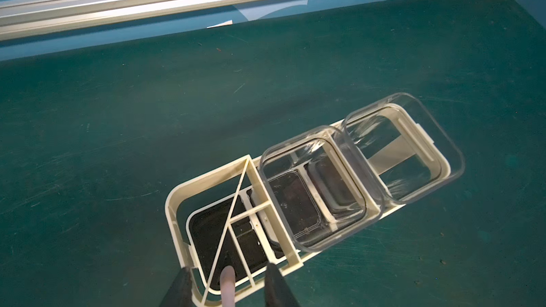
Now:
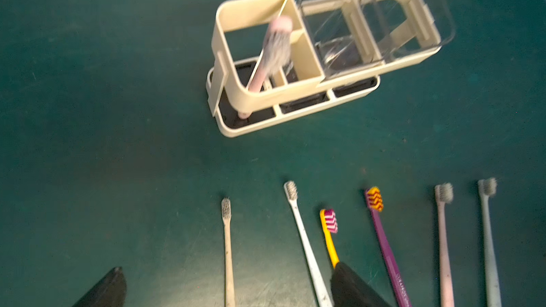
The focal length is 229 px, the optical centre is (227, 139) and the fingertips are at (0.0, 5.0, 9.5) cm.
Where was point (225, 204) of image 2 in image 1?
out of view
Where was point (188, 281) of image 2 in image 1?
out of view
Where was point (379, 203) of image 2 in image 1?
out of view
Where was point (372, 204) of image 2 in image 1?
out of view
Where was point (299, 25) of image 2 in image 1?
[264, 196]
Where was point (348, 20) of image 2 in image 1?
[329, 155]
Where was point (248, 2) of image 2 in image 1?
[203, 178]
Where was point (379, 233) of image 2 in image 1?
out of view
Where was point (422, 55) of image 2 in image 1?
[430, 185]
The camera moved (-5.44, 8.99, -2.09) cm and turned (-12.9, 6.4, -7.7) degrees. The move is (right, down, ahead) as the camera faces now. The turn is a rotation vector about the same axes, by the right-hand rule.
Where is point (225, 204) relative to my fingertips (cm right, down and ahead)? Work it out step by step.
Match in image 1: out of view, so can't triangulate
Depth ≈ 25.7 cm
Right of the camera ≈ -0.2 cm
Down from the camera ≈ 6.8 cm
From the fingertips = (right, down, depth) − fingertips = (-0.2, 6.8, 25.7) − (0.0, 5.0, 9.5) = (-0.2, 1.8, 16.2) cm
Would the fingertips close on that exact spot? no
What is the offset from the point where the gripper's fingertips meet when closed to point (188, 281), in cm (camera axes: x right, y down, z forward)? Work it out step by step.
Match in image 1: out of view, so can't triangulate
Depth ≈ 24.0 cm
Right of the camera ≈ -4.0 cm
Down from the camera ≈ 13.8 cm
From the fingertips = (right, down, depth) − fingertips = (-4.0, 13.8, 24.0) − (0.0, 5.0, 9.5) = (-4.0, 8.8, 14.5) cm
Would the fingertips close on that exact spot? no
